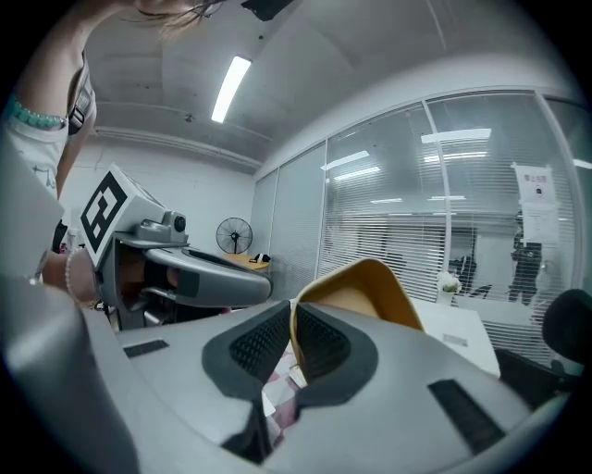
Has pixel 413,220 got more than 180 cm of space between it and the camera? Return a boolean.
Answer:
false
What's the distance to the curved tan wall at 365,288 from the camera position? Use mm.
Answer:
The camera is 144 mm from the curved tan wall at 365,288.
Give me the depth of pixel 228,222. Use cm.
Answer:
Its depth is about 282 cm.
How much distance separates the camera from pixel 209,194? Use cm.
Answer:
That's 269 cm.
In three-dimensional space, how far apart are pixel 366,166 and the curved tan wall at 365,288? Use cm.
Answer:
approx 126 cm
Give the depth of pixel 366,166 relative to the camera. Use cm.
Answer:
Pixel 366,166 sits about 108 cm away.
